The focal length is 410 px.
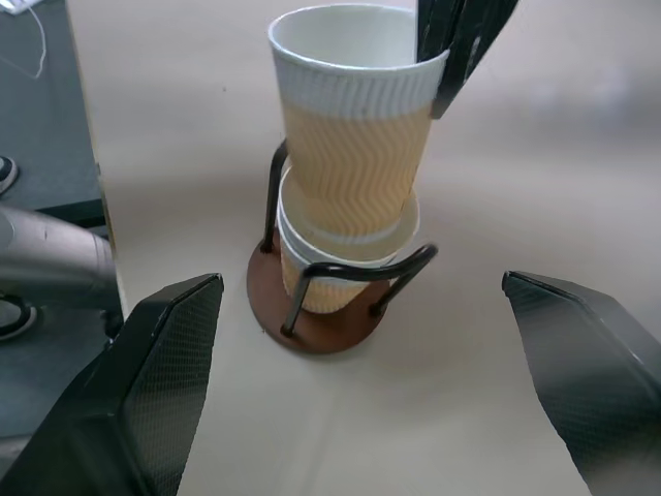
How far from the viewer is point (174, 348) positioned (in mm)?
72

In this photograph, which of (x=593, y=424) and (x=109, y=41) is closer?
(x=593, y=424)

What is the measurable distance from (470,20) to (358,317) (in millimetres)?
198

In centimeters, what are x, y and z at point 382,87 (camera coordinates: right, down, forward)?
(1.8, -5.1, 13.0)

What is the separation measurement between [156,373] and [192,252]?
0.775ft

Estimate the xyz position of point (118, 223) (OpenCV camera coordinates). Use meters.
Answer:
(-0.148, -0.017, 0.290)

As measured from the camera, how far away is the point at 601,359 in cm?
6.8

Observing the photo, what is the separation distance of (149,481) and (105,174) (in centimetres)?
29.5

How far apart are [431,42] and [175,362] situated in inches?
5.10

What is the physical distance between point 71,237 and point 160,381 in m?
0.479

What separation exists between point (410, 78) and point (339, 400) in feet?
0.679

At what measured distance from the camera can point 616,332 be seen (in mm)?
67

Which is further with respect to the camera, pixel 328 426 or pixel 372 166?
pixel 328 426

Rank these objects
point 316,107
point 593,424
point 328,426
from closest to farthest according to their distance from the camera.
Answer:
1. point 593,424
2. point 316,107
3. point 328,426

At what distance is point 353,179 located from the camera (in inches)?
6.49

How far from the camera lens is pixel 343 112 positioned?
13.9 centimetres

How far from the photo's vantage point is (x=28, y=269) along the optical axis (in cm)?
42.2

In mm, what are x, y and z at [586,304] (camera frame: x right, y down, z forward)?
(48, 10, 74)

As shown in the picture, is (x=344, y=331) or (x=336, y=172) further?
(x=344, y=331)

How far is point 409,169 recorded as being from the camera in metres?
0.173

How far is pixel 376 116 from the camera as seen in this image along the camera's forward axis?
140mm

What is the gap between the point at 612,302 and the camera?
0.246 feet

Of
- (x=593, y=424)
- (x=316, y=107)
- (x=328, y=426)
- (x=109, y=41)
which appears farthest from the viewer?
(x=109, y=41)
